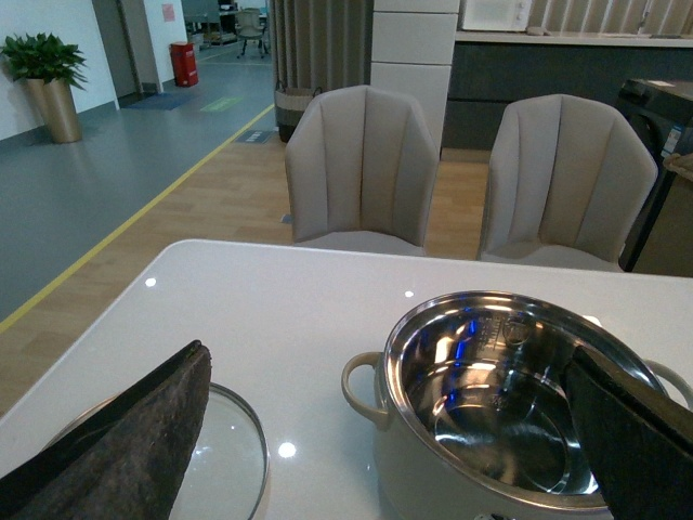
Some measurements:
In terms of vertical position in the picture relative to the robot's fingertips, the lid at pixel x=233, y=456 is further down.
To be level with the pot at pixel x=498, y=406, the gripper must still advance 25.0 cm.
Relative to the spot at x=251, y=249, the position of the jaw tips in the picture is lower.
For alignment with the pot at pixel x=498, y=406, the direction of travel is right.
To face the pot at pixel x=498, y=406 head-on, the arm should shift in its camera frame down.
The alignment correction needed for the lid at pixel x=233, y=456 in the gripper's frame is 12.9 cm to the left and 33.8 cm down.
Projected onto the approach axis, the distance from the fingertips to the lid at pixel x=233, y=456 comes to 22.1 cm.
